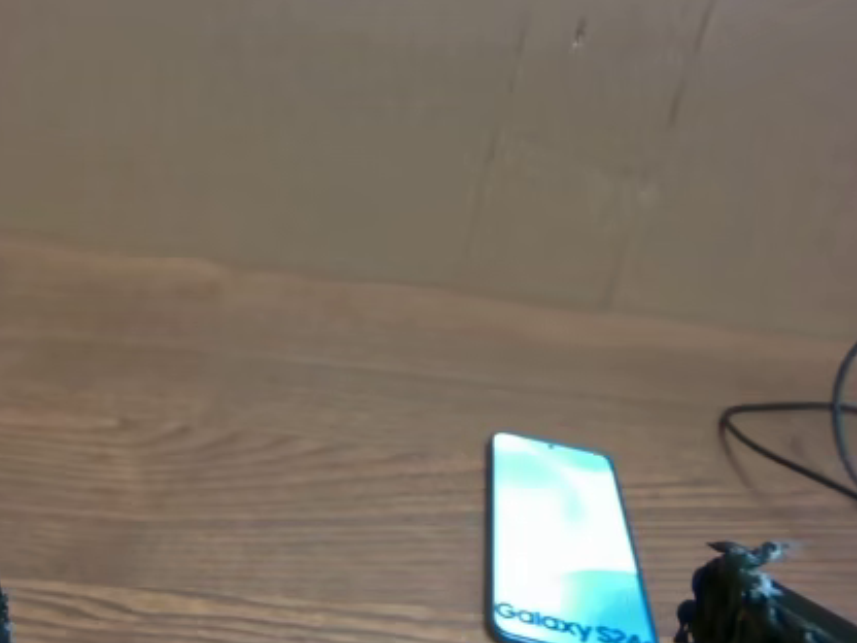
lateral offset of the phone at pixel [565, 590] from the gripper fingers?

Right: 0.112 m.

how far till the fingertips are even with the phone at pixel [565, 590]

0.167 m.

